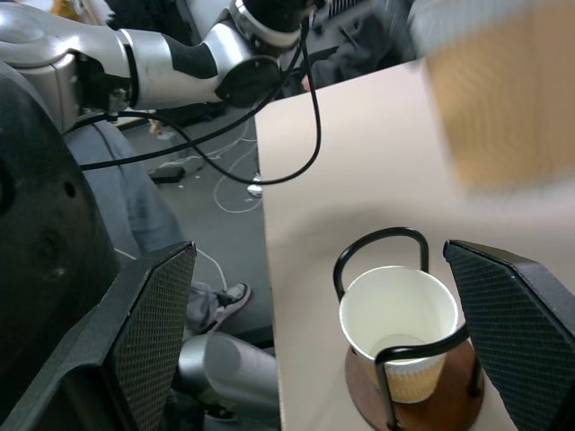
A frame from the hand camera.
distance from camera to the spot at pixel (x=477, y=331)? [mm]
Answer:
That's 90 mm.
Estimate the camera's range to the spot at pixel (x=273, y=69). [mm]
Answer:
The depth is 351 mm.
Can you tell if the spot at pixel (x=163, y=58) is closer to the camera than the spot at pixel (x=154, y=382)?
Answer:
no
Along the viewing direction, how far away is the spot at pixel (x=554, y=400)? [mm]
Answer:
I'd estimate 64 mm.
